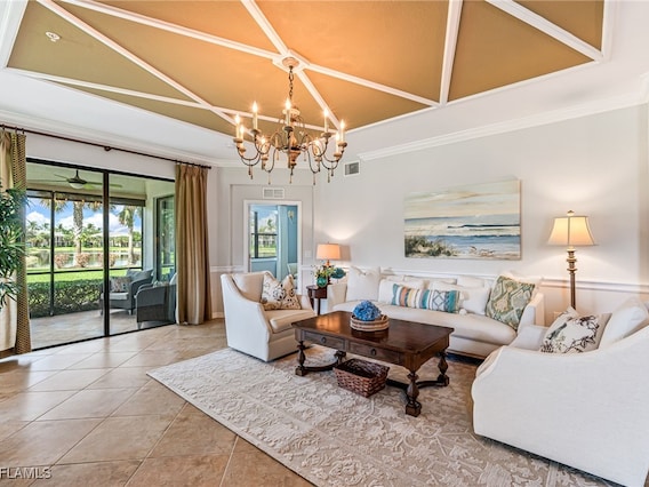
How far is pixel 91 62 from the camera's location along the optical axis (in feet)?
9.27

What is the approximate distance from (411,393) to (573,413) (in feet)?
3.41

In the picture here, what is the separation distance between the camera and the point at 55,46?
2609 millimetres

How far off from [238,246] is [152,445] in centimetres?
406

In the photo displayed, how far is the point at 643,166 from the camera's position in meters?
3.20

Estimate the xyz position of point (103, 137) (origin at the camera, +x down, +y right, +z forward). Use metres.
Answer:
(-1.45, -3.01, 4.60)

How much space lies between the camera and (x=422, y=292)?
407 cm

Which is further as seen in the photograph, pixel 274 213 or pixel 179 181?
pixel 274 213

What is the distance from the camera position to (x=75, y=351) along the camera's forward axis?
4131 mm

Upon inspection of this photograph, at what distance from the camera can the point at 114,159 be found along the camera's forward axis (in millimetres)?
4869

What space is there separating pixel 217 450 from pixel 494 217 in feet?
12.7

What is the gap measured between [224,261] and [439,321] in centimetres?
396

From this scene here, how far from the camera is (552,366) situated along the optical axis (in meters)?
1.78

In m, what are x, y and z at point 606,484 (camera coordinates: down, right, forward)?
(1.32, 1.55, 1.72)

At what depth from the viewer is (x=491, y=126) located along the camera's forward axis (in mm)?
4091

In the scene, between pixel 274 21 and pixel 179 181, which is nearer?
pixel 274 21

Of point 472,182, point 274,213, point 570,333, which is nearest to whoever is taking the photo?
point 570,333

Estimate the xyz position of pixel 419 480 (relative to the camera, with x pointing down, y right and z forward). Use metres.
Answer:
(1.32, 0.54, 1.80)

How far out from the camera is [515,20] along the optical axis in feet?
7.03

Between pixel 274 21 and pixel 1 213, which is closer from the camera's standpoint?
pixel 274 21

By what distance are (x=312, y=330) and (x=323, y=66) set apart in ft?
7.61

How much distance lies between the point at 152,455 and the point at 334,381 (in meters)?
1.53

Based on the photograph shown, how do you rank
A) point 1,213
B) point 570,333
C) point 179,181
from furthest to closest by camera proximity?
point 179,181, point 1,213, point 570,333
